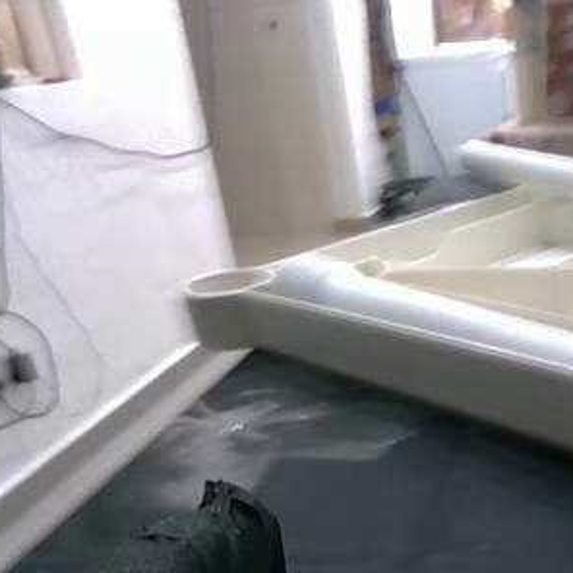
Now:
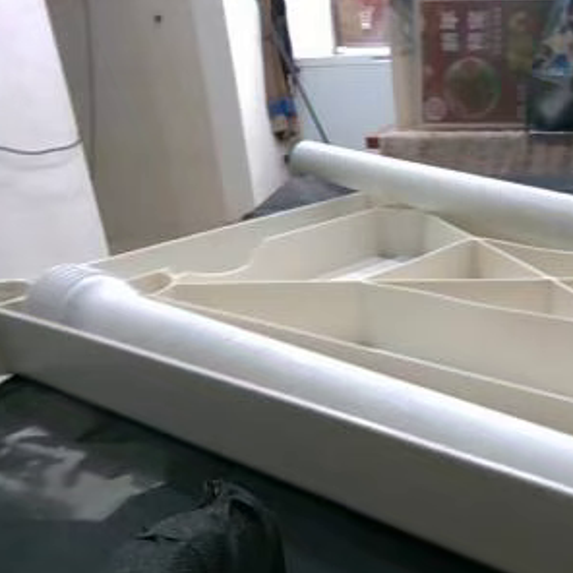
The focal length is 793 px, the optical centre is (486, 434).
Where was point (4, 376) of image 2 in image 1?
[249, 348]
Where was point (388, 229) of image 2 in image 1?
[550, 220]
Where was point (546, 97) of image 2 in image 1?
out of view
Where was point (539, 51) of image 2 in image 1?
out of view
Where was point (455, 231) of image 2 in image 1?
out of view
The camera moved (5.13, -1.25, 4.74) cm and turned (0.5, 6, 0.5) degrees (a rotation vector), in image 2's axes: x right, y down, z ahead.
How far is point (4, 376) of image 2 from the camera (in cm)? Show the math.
In image 1: (249, 348)
Lens distortion: too large to triangulate
Estimated depth ~ 34.0 cm
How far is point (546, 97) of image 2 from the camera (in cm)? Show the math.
In image 1: out of view, so can't triangulate
Estimated depth ~ 106.3 cm
